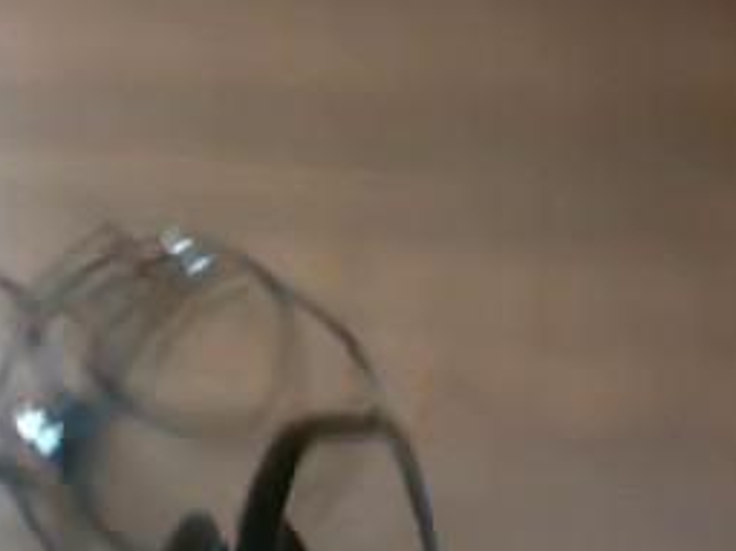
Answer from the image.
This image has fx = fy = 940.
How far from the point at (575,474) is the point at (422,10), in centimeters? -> 29 centimeters
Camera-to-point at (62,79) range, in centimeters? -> 55 centimeters
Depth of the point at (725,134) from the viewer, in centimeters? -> 58 centimeters
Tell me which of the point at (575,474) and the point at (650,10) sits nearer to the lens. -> The point at (575,474)
